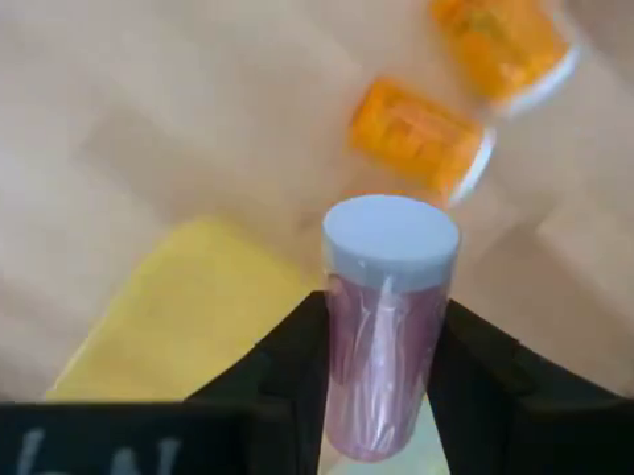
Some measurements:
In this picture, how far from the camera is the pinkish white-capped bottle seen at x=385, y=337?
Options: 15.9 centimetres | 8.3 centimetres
8.3 centimetres
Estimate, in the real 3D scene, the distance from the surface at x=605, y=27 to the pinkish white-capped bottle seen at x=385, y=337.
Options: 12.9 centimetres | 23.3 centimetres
23.3 centimetres
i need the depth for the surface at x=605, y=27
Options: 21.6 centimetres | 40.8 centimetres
21.6 centimetres
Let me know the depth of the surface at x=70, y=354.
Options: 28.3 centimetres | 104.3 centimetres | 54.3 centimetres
28.3 centimetres
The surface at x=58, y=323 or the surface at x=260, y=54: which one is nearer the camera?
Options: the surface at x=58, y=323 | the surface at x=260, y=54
the surface at x=260, y=54
